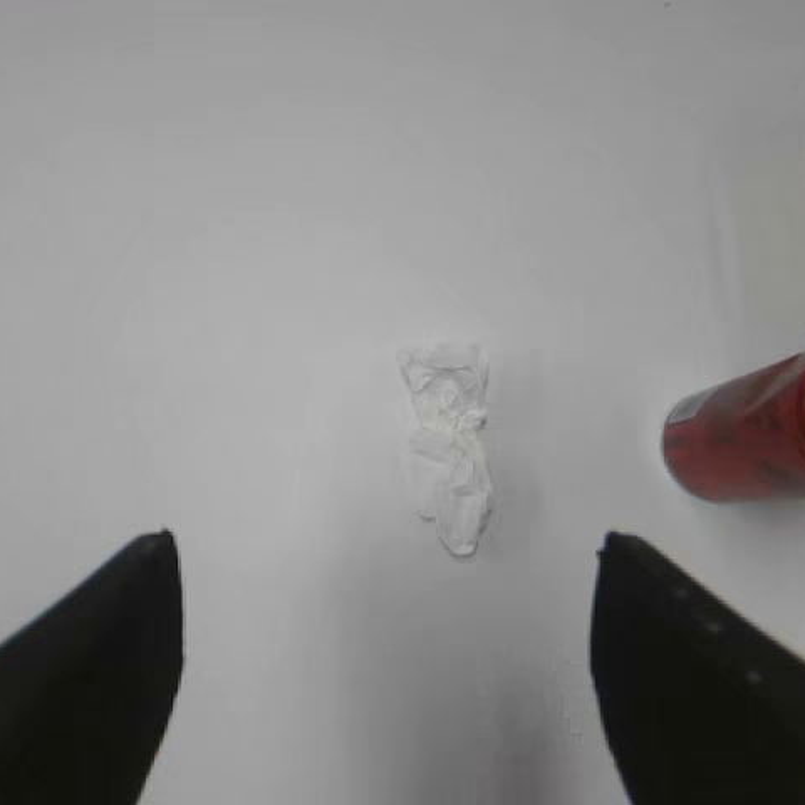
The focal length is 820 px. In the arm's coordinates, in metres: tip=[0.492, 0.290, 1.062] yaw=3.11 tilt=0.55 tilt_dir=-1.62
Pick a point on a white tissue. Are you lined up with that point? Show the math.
White tissue: pixel (445, 376)
Where the gripper would land: (368, 545)
Error right in the picture ≈ 0.036 m
Error up in the picture ≈ 0.081 m
Picture right, in the arm's axes = (cos(yaw), sin(yaw)) = (cos(3.11), sin(3.11)) = (-1.000, 0.032)
Picture up, in the arm's axes = (-sin(yaw), cos(yaw)) = (-0.032, -1.000)
Move = error right * picture right + error up * picture up = 0.036 * (-1.000, 0.032) + 0.081 * (-0.032, -1.000) = (-0.039, -0.080) m
Target = tip + move = (0.492, 0.290) + (-0.039, -0.080) = (0.453, 0.210) m
Distance to move = sqrt((-0.039)^2 + (-0.080)^2) = 0.089 m
Lined up (within 0.02 m)? 0.089 >= 0.02, so no
